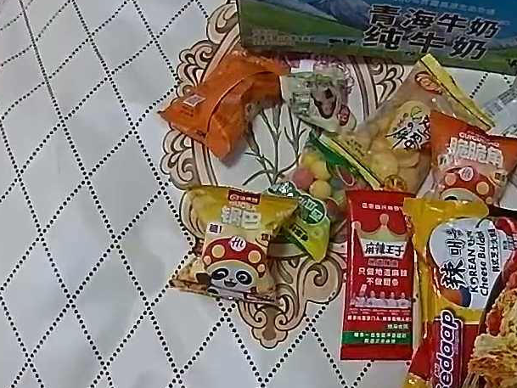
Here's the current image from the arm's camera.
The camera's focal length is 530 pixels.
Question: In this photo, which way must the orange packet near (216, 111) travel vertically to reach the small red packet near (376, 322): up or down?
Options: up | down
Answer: down

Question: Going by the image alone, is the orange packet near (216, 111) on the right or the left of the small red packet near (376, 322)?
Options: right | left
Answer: left

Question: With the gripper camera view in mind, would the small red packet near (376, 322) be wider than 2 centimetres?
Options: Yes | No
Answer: Yes

